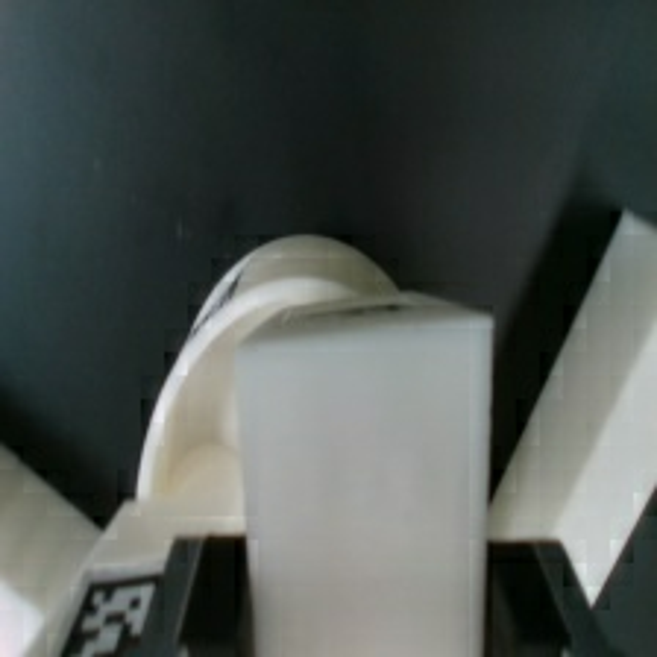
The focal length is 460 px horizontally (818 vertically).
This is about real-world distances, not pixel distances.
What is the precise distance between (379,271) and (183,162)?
6.5 centimetres

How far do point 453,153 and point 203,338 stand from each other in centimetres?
8.2

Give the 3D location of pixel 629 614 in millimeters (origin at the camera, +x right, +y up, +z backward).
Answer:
(114, -63, -179)

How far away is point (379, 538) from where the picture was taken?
7.7cm

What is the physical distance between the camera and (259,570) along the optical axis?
0.256ft

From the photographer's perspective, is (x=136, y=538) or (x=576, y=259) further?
(x=576, y=259)

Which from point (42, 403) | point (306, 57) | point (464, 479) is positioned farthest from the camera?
point (42, 403)

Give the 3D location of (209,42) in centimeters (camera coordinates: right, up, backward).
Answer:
(-3.7, 4.7, -13.9)

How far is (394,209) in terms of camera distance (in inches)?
5.85

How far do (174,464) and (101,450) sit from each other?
0.039 m

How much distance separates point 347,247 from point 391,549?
0.081m

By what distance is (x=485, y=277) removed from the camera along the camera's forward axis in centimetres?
15.3

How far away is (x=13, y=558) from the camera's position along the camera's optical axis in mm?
144

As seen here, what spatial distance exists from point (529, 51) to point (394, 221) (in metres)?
0.049

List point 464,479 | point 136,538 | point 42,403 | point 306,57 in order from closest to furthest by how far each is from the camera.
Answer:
point 464,479
point 136,538
point 306,57
point 42,403

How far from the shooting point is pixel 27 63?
0.457 ft

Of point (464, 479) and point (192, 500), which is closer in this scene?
point (464, 479)

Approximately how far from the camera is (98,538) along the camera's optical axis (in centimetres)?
16.8

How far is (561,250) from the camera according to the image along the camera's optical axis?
0.151 metres

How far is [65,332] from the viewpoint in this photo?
15.5 cm

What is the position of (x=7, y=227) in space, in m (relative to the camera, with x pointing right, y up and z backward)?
(-0.104, 0.017, -0.149)

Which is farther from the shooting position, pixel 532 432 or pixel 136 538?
pixel 532 432
